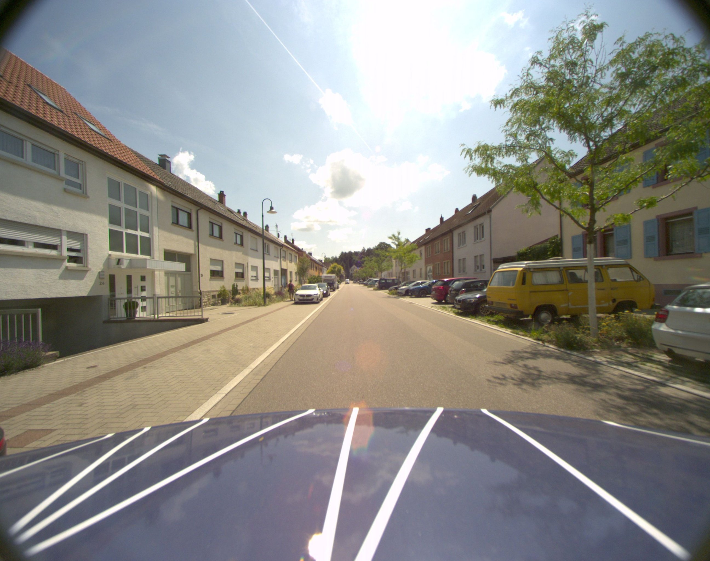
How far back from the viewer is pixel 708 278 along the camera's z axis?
28.3 ft

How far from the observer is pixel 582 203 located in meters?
7.09

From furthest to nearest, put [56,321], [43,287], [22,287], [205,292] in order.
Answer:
[205,292]
[56,321]
[43,287]
[22,287]

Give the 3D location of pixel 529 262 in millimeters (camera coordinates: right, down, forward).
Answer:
(11988, -1472, 17220)

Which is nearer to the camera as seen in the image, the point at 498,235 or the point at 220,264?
the point at 220,264

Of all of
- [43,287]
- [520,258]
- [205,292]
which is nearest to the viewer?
[43,287]

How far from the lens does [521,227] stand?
69.7 feet

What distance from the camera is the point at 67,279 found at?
872 centimetres

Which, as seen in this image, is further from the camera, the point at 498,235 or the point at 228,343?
the point at 498,235

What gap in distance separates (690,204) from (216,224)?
24.4m

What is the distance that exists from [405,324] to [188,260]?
46.8 feet

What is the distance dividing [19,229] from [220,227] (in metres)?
11.7

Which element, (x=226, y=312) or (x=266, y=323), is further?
(x=226, y=312)

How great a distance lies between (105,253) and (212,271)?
7755mm

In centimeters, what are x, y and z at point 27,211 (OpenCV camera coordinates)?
(-1013, -222, 768)

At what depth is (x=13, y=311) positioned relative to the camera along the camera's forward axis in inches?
346

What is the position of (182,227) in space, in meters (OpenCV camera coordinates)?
(-10.60, -3.42, 15.22)

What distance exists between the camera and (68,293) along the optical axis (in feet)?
28.6

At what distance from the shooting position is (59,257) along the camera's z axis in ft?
28.1

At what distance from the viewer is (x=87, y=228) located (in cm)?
942

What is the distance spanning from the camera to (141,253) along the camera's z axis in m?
12.4

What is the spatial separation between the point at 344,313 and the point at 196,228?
11279 mm

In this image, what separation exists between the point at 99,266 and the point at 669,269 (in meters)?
22.3
